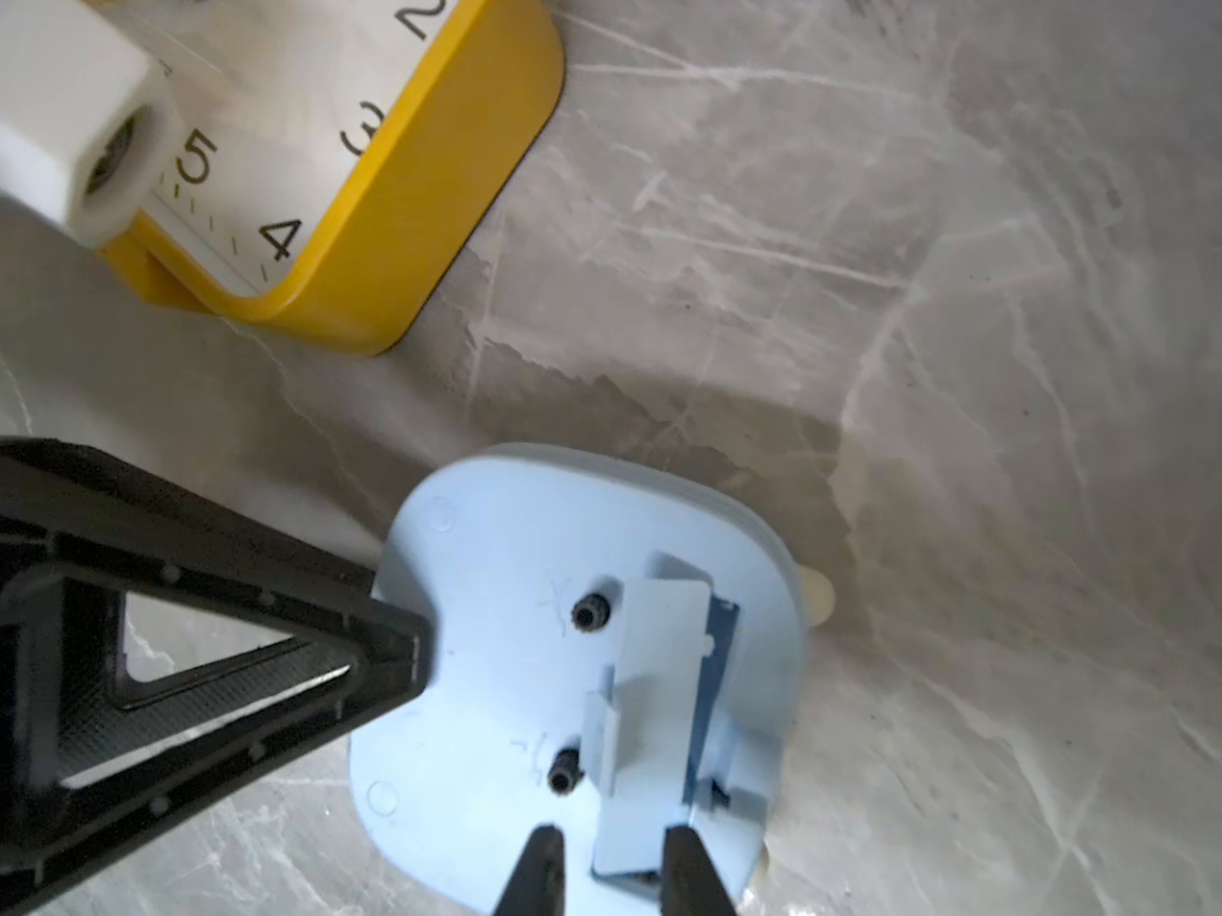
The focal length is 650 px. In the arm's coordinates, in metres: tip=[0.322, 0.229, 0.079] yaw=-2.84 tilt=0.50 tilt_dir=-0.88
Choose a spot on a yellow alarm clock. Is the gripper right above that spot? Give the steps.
Yellow alarm clock: at (357, 45)
Spot straight below the gripper: (638, 787)
Error right in the picture: about -0.067 m
Error up in the picture: about 0.142 m
Picture right, in the arm's axes = (cos(yaw), sin(yaw)) = (cos(-2.84), sin(-2.84)) = (-0.955, -0.297)
Picture up, in the arm's axes = (-sin(yaw), cos(yaw)) = (0.297, -0.955)
Move = error right * picture right + error up * picture up = -0.067 * (-0.955, -0.297) + 0.142 * (0.297, -0.955) = (0.106, -0.116) m
New position = tip + move = (0.322, 0.229) + (0.106, -0.116) = (0.428, 0.113) m
Distance to move = sqrt(0.106^2 + (-0.116)^2) = 0.157 m
Lined up (within 0.02 m)? 0.157 >= 0.02, so no
